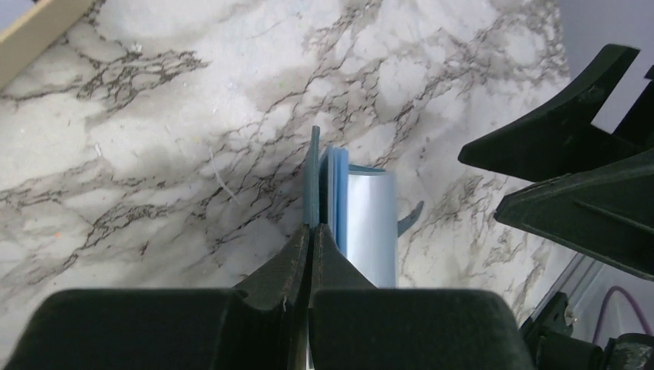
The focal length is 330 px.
Compare the depth of pixel (608,121) and pixel (517,111). Which is farther?
A. pixel (608,121)
B. pixel (517,111)
Answer:
A. pixel (608,121)
Estimate depth: pixel (160,92).
A. 108 mm
B. 188 mm
Answer:
B. 188 mm
how far is it pixel (266,95) to pixel (191,112)
A. 51 mm
B. 31 mm
C. 11 mm
D. 19 mm
Answer:
A. 51 mm
If you stretched a string from pixel (544,247) straight to pixel (608,121), how long would it be?
A. 249 mm
B. 874 mm
C. 133 mm
D. 466 mm
Answer:
A. 249 mm
